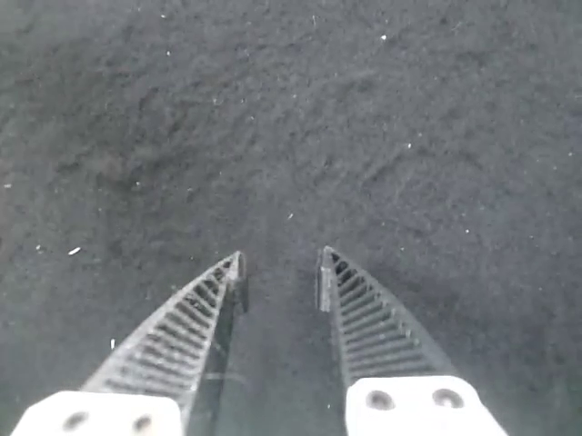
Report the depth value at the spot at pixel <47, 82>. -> The spot at pixel <47, 82> lies at roughly 17.0 cm from the camera.
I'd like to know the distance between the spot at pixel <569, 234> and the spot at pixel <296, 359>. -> The segment joining the spot at pixel <569, 234> and the spot at pixel <296, 359> has a length of 10.6 cm.
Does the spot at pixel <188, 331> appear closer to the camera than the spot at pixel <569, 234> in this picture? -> Yes
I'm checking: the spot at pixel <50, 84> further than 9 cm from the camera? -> Yes
